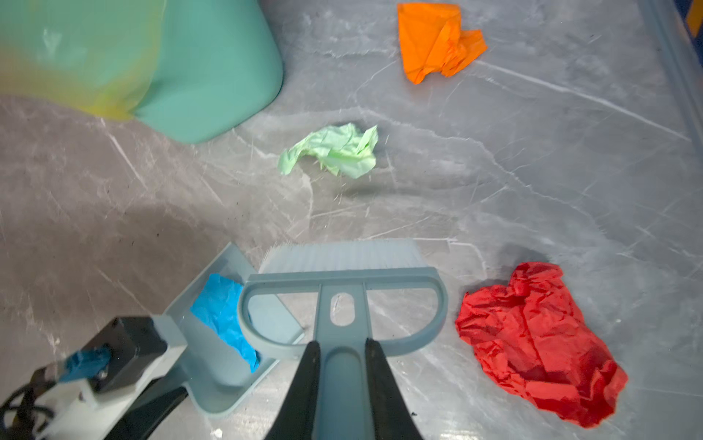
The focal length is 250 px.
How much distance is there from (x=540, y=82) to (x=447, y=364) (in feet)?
0.95

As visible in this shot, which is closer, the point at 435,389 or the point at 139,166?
the point at 435,389

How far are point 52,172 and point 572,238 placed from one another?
691mm

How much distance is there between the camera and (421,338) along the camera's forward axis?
0.10 meters

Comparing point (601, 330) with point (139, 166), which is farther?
point (139, 166)

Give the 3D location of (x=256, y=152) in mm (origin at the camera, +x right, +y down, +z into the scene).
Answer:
(-113, -73, 320)

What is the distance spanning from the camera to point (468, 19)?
306 mm

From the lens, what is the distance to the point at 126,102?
23.1 cm

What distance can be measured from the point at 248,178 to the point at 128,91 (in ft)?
0.43

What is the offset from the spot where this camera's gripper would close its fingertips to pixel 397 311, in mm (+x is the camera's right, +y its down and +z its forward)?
(54, 40, 149)

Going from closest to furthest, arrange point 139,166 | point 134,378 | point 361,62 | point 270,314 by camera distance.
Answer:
1. point 134,378
2. point 270,314
3. point 361,62
4. point 139,166

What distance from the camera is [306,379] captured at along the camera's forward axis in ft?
0.22

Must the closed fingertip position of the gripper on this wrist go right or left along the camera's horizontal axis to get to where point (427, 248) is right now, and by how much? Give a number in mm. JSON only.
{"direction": "right", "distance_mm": 87}

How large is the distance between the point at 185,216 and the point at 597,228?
44.6 centimetres

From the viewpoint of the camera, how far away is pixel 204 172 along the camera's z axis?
328mm

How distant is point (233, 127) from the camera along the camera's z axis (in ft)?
1.10

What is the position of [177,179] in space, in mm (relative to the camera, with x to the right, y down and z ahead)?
(-224, -41, 335)

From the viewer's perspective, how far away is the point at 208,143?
339mm

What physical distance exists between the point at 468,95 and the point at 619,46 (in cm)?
15.6

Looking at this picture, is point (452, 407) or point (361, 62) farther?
point (361, 62)

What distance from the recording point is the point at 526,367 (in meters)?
0.20

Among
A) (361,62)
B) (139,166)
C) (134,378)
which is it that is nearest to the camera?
(134,378)

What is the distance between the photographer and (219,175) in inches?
12.71

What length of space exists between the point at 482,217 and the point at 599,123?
0.481 ft

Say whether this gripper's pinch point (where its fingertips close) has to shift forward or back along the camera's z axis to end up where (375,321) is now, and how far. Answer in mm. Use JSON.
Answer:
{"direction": "forward", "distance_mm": 150}

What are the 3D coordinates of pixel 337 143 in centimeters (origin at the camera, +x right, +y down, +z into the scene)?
(-0.6, -6.8, 26.3)

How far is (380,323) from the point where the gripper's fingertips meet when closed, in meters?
0.16
